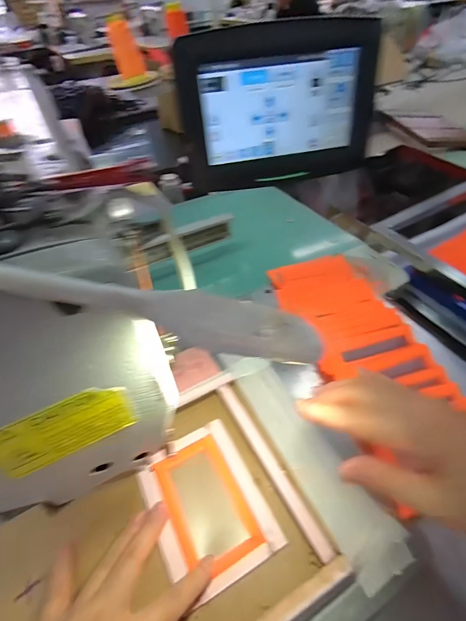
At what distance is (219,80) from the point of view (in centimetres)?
30.4

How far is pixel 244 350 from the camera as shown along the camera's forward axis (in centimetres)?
14.4

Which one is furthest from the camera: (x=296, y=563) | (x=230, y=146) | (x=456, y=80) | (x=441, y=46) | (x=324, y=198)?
(x=441, y=46)

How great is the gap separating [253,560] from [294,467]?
0.083 m

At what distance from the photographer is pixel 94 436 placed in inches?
6.51

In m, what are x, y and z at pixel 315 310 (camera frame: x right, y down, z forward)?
(0.112, 0.000, 0.438)

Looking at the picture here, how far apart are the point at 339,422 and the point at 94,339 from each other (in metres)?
0.166

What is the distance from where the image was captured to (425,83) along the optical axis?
1.404m

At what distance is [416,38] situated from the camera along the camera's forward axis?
1.826 meters

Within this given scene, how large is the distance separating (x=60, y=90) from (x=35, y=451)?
1.482 m

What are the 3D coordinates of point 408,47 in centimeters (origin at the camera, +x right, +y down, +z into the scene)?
(100.0, -149.6, 184.9)

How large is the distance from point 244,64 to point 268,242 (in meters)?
0.350

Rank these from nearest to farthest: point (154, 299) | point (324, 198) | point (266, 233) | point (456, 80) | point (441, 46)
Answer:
point (154, 299)
point (266, 233)
point (324, 198)
point (456, 80)
point (441, 46)

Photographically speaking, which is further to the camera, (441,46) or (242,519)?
(441,46)

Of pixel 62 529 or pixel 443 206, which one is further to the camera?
pixel 443 206

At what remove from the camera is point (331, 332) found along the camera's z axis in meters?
0.413

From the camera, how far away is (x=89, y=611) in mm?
216

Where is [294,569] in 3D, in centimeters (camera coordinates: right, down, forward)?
(4.8, 20.5, 25.6)

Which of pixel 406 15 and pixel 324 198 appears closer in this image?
pixel 324 198

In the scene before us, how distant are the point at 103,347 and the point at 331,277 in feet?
1.284

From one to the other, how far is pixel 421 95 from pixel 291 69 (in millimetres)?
1545

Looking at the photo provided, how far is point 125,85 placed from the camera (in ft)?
2.340

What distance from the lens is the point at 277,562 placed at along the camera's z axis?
0.856 ft
